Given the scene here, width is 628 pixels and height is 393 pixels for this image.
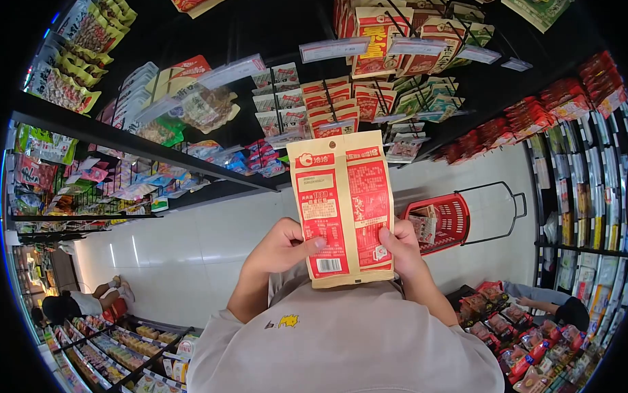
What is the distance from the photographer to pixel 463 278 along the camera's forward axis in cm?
155.9

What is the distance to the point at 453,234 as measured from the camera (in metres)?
1.211

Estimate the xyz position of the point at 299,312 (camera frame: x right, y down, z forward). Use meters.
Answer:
(-0.022, 0.164, 0.266)

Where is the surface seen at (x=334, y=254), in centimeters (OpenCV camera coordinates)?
(3.0, 8.5, 29.7)

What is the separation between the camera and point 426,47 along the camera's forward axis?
0.245 m

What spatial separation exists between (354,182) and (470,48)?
0.340 metres

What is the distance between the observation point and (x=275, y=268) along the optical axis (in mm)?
300

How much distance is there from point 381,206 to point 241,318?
1.081 feet

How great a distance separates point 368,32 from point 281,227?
434 mm

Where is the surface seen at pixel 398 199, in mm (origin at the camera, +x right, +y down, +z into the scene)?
(648, 24, 1522)

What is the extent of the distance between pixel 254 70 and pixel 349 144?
0.191m

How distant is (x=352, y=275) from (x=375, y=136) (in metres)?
0.215

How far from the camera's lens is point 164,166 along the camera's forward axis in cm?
73.2

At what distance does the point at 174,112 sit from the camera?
1.341 ft

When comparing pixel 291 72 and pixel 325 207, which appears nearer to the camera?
pixel 325 207

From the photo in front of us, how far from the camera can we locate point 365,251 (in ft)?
0.950

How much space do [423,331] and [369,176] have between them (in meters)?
0.226

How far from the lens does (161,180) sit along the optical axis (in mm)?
840

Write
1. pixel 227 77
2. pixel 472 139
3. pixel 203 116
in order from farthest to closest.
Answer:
pixel 472 139 > pixel 203 116 > pixel 227 77

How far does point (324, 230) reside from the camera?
11.52 inches

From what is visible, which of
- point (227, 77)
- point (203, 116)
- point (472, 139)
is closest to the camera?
point (227, 77)

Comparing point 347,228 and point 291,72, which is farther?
point 291,72
